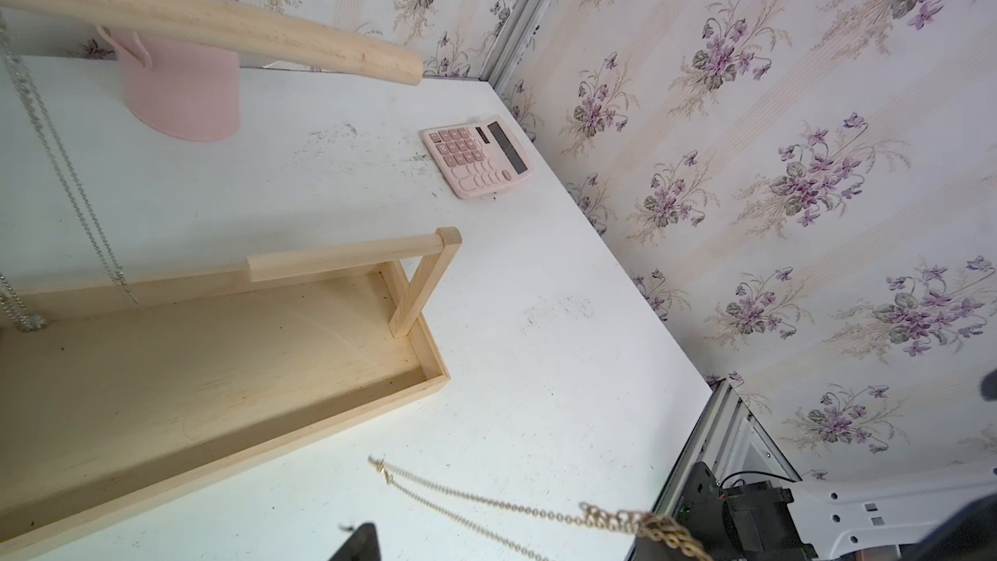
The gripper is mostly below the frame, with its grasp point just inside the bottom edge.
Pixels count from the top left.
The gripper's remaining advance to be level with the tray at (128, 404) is 15.6cm.
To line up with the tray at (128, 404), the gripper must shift left.
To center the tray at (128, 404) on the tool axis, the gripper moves 27.5cm left and 8.5cm down.
